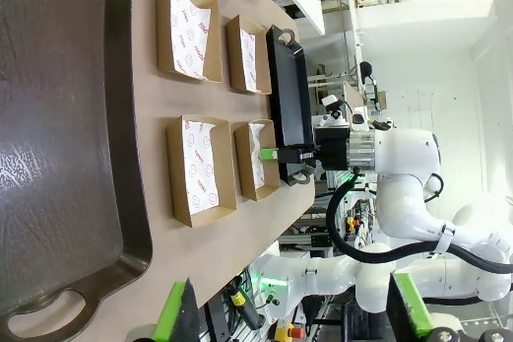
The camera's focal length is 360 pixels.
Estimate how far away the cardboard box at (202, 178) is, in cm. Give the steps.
Real size ≈ 15.7 cm
Endpoints: (197, 115), (206, 224)
Size in pixels = sqrt((206 - 197)^2 + (224 - 115)^2) = 109 px
Depth = focal length * real size / size in pixels = 360 * 15.7 / 109 = 51.9 cm
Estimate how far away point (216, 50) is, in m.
0.526
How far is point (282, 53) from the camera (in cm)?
89.4
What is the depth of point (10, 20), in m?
0.206
